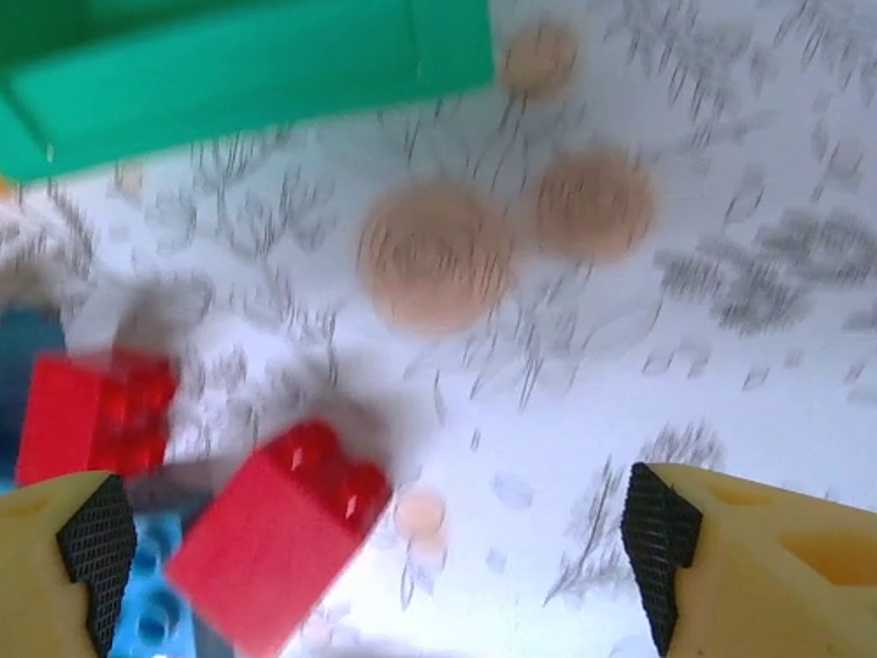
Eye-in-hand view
Best lateral move for the gripper to clear the red lego at (272, 541): right.
The vertical direction in the image that takes the gripper toward the red lego at (272, 541) is down.
